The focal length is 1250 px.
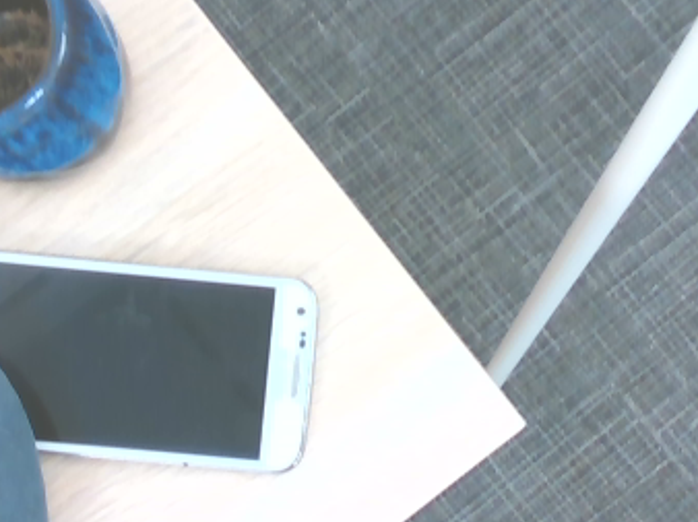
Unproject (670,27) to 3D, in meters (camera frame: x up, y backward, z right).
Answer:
(0.211, -1.146, 0.291)

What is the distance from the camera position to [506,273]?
112.8cm

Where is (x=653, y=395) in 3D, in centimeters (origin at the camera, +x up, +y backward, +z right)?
(-11.9, -110.2, 26.9)

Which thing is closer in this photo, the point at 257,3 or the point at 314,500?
the point at 314,500

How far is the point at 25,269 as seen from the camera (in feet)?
1.394

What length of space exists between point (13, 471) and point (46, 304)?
0.192ft

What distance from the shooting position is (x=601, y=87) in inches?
44.92

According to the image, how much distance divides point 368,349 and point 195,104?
10.4cm

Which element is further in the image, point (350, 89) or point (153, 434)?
point (350, 89)

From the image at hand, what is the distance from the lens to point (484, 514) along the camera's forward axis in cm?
109.4

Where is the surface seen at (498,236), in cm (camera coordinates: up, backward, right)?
(2.2, -113.1, 13.5)

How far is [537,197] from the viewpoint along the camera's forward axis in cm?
113.4

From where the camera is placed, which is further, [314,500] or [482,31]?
[482,31]

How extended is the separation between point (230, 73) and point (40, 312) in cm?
10.5

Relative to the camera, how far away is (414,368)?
0.424 meters

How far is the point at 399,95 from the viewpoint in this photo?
1.147 metres

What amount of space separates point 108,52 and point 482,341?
76.7 cm

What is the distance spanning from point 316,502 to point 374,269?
3.21 inches

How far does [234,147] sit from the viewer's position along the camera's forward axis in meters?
0.434

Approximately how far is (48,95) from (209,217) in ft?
0.254

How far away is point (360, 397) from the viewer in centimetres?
42.4
